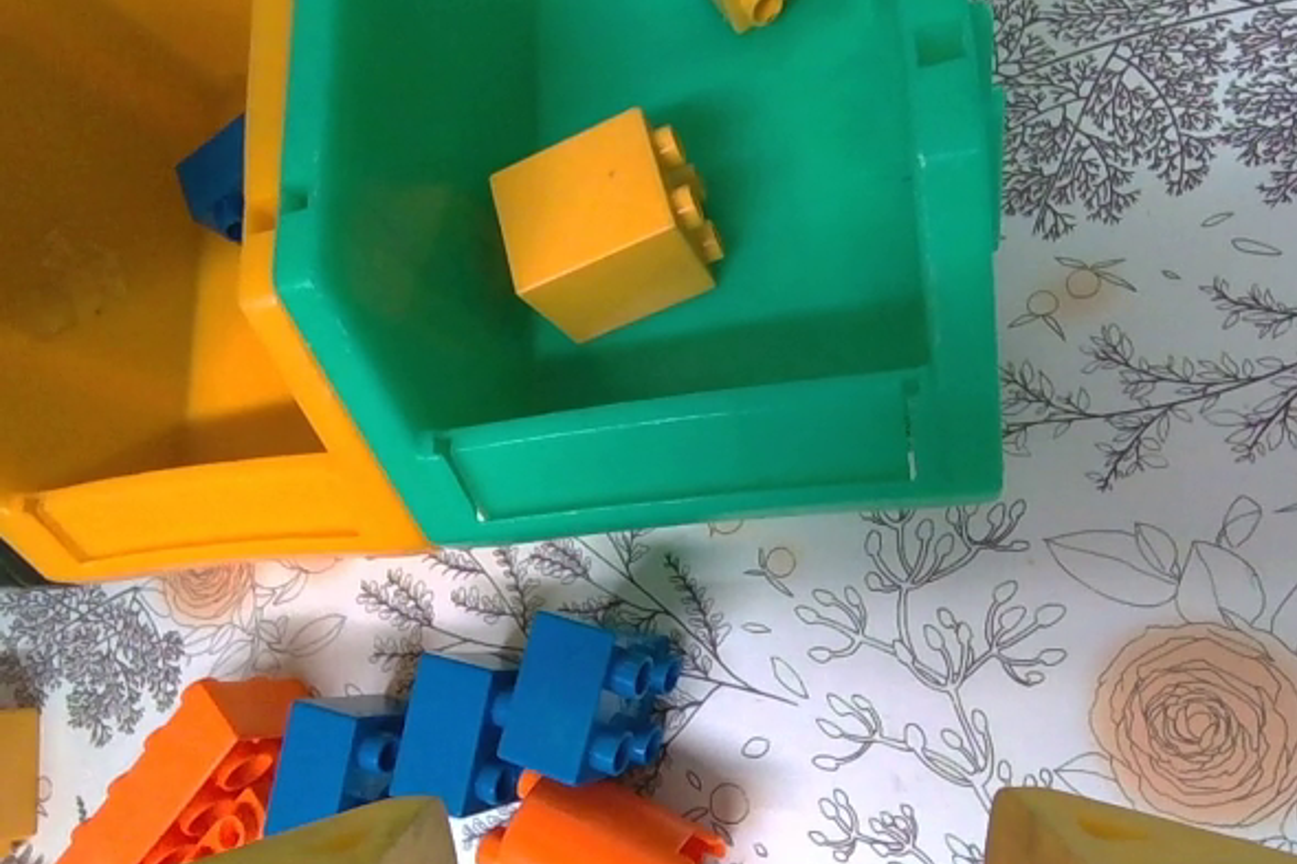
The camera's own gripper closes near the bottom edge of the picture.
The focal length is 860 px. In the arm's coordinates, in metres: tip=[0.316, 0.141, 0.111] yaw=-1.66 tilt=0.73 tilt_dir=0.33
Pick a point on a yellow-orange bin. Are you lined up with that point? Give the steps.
Yellow-orange bin: at (179, 434)
Spot straight below the gripper: (872, 762)
Gap right in the picture ≈ -0.199 m
Gap up in the picture ≈ 0.093 m
Picture right, in the arm's axes = (cos(yaw), sin(yaw)) = (cos(-1.66), sin(-1.66)) = (-0.089, -0.996)
Picture up, in the arm's axes = (-sin(yaw), cos(yaw)) = (0.996, -0.089)
Move = gap right × picture right + gap up × picture up = -0.199 × (-0.089, -0.996) + 0.093 × (0.996, -0.089) = (0.110, 0.190) m
Target = tip + move = (0.316, 0.141) + (0.110, 0.190) = (0.426, 0.331) m
Distance to move = √(0.110² + 0.190²) = 0.220 m
Lined up (within 0.02 m)? 0.220 ≥ 0.02, so no
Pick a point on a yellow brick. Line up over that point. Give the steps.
Yellow brick: at (607, 231)
Spot straight below the gripper: (872, 762)
Gap right in the picture ≈ -0.042 m
Gap up in the picture ≈ 0.111 m
Picture right, in the arm's axes = (cos(yaw), sin(yaw)) = (cos(-1.66), sin(-1.66)) = (-0.089, -0.996)
Picture up, in the arm's axes = (-sin(yaw), cos(yaw)) = (0.996, -0.089)
Move = gap right × picture right + gap up × picture up = -0.042 × (-0.089, -0.996) + 0.111 × (0.996, -0.089) = (0.114, 0.032) m
Target = tip + move = (0.316, 0.141) + (0.114, 0.032) = (0.430, 0.173) m
Distance to move = √(0.114² + 0.032²) = 0.118 m
Already lined up (within 0.02 m)? 0.118 ≥ 0.02, so no
